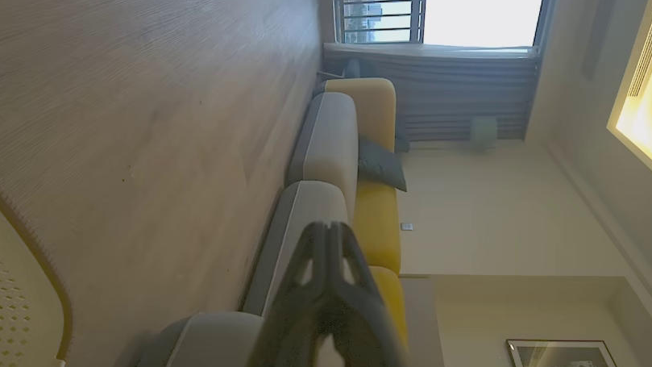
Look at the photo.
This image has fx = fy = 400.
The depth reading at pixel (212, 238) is 4.0 feet.
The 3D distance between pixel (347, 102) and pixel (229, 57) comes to 5.5 feet.
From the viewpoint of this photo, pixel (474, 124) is 13.5 feet away.
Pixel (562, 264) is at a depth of 9.4 feet.
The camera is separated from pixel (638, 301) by 8.6 feet.
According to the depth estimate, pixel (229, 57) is 4.6 feet from the camera.
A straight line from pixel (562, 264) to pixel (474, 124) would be 5.8 feet long.
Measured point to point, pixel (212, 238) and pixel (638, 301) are 9.7 feet apart.
